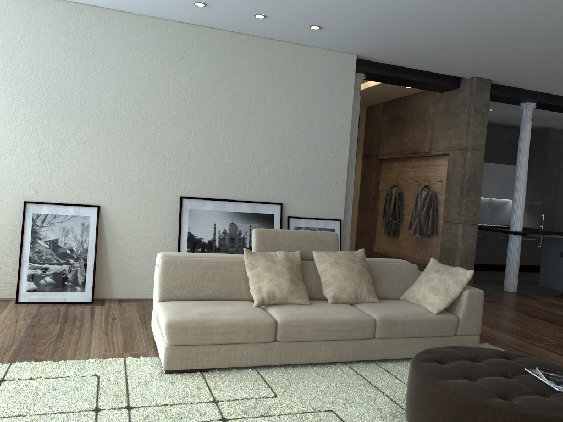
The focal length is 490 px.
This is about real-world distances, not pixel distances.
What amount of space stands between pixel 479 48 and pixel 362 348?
3.62 metres

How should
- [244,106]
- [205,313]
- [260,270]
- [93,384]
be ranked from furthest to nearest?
[244,106]
[260,270]
[205,313]
[93,384]

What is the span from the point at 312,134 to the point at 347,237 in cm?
153

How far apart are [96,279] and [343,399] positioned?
124 inches

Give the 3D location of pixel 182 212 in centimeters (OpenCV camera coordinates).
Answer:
(-107, 1, 529)

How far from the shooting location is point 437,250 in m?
7.21

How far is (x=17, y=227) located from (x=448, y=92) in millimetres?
5778

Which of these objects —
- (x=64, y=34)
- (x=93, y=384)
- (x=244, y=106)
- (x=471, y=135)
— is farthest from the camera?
(x=471, y=135)

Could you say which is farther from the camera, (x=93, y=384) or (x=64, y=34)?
(x=64, y=34)

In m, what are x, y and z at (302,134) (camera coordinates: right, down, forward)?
(0.25, -0.90, 5.75)

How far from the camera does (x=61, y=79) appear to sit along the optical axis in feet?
15.9

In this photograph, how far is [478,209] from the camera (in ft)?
21.8

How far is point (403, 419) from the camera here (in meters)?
2.79

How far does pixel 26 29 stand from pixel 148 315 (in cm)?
301

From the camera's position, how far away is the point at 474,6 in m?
4.23

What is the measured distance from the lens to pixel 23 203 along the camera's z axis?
4797 millimetres

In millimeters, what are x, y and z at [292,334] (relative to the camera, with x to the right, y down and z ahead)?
(80, 873, 3447)

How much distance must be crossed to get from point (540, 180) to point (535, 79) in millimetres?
4281

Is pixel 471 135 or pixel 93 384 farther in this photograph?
pixel 471 135

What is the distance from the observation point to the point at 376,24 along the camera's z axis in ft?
15.9

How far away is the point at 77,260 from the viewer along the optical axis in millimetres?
4904

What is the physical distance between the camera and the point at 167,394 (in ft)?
9.47

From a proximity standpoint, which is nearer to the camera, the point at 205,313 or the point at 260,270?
the point at 205,313
